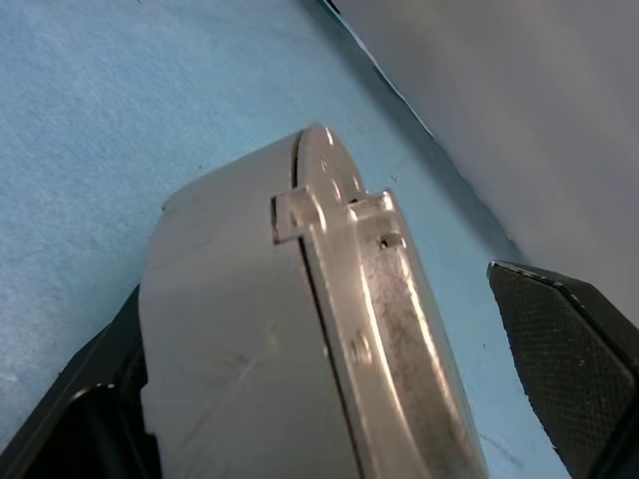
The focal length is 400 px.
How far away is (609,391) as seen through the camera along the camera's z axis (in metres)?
0.062

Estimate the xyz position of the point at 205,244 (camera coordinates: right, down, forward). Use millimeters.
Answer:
(-20, 1, 68)

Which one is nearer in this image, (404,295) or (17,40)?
(404,295)

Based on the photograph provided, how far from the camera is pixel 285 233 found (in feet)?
0.208

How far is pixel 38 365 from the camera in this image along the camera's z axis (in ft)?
0.259

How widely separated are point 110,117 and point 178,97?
3.7 cm

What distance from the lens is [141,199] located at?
4.68 inches

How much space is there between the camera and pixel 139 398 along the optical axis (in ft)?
0.212

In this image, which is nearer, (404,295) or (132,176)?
(404,295)

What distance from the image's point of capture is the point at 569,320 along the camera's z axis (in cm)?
7.2

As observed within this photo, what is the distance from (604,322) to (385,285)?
0.039 meters

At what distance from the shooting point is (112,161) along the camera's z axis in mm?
118

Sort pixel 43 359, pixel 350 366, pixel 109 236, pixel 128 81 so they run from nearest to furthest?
pixel 350 366, pixel 43 359, pixel 109 236, pixel 128 81

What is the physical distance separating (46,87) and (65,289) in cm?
6.6

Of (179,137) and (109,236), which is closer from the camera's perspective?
(109,236)

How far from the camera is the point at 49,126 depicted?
0.110 m

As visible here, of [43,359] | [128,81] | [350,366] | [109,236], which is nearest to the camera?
[350,366]

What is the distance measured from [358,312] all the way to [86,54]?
136mm

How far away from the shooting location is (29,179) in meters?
0.098

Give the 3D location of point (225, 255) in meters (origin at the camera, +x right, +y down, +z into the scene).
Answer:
(-0.016, 0.003, 0.066)

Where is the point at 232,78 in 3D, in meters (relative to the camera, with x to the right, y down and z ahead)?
(-0.043, -0.081, 0.195)

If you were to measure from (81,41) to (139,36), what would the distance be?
3.0 cm
